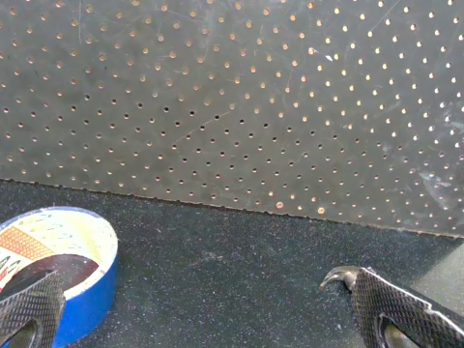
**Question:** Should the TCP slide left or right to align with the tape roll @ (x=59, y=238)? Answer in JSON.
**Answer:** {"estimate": "left"}

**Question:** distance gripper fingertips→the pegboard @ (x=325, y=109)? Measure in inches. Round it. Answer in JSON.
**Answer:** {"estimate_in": 11}

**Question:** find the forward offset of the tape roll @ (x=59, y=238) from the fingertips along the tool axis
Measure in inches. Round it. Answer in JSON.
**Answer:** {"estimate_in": 5}

